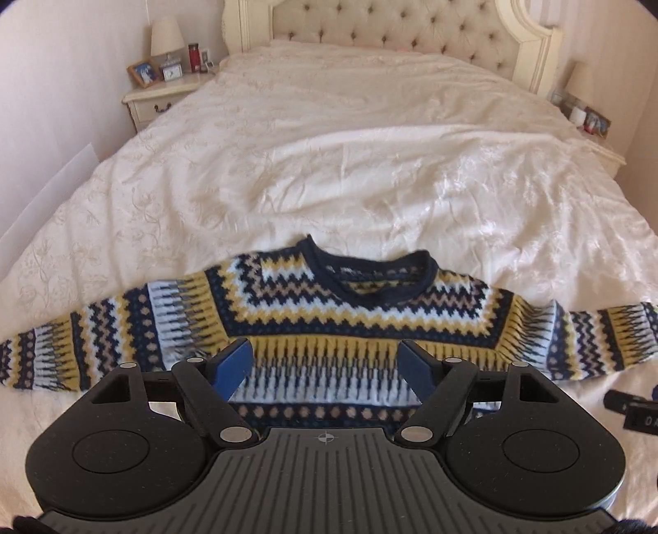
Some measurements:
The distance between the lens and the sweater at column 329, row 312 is 38.3 centimetres.
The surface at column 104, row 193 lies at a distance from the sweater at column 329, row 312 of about 53.3 centimetres.
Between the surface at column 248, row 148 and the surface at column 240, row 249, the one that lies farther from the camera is the surface at column 248, row 148.
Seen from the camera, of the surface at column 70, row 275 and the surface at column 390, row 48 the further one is the surface at column 390, row 48.
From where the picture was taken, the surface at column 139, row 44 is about 114.8 centimetres away.
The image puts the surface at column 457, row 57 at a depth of 118.0 centimetres.
